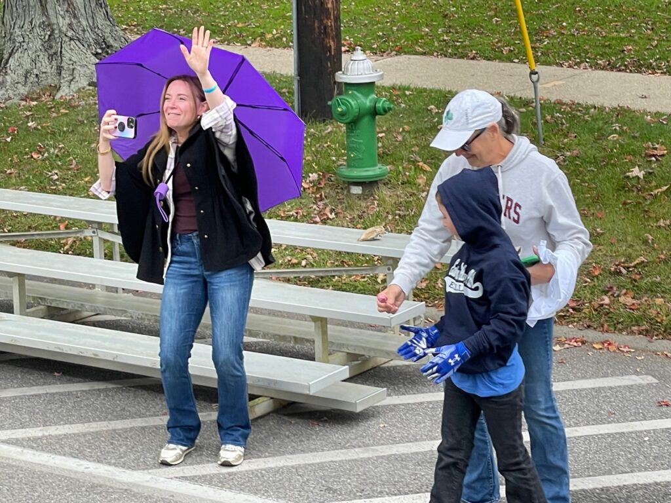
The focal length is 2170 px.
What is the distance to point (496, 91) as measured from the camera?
23.3 m

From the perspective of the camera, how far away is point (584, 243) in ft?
26.3

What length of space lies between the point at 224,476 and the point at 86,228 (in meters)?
8.27

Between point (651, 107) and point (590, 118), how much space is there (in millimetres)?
1337

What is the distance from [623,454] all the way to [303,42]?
10586mm

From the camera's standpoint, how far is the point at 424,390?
476 inches

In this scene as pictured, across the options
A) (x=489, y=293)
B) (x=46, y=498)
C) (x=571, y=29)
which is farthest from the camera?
(x=571, y=29)

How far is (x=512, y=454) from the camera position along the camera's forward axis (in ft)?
25.3

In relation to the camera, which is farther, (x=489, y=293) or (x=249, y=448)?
(x=249, y=448)

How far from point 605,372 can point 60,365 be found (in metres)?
3.28

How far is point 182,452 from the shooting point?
10.2 m

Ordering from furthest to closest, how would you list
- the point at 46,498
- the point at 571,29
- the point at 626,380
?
the point at 571,29 → the point at 626,380 → the point at 46,498

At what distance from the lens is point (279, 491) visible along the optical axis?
31.3ft

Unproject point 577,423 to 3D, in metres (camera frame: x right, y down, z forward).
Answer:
(1.23, 0.87, 11.03)

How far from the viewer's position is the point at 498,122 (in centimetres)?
801

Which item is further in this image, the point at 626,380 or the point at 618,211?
the point at 618,211

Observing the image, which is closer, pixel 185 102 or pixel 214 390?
pixel 185 102

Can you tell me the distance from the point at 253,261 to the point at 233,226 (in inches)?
11.2

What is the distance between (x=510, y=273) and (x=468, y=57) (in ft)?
67.1

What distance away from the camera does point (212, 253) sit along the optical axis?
31.3 feet

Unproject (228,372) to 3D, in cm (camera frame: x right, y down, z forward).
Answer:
(-49, 55, 986)

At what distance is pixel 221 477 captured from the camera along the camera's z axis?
9797mm

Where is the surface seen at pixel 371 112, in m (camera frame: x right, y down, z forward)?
(0.28, -1.08, 16.86)
